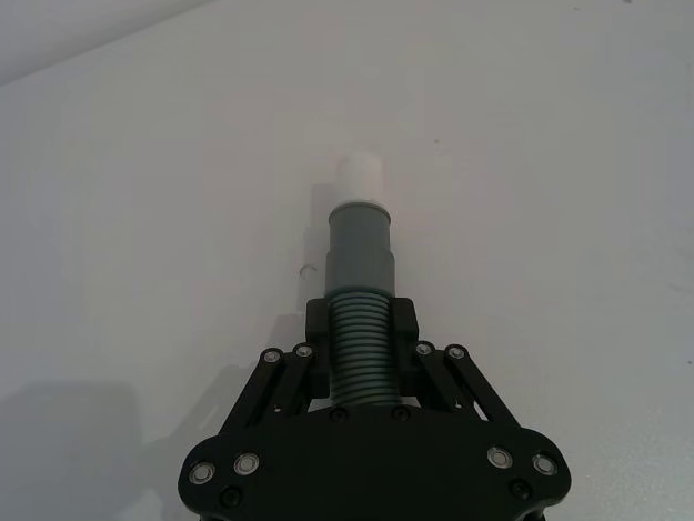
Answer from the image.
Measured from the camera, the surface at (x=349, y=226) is 18.0 cm away.
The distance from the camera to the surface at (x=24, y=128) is 27.8 cm.
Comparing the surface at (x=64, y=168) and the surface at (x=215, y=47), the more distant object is the surface at (x=215, y=47).
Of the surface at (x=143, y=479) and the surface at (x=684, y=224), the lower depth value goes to the surface at (x=143, y=479).
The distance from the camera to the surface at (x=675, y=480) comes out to 15.7 cm.
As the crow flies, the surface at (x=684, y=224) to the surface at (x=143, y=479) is 26.4 cm.
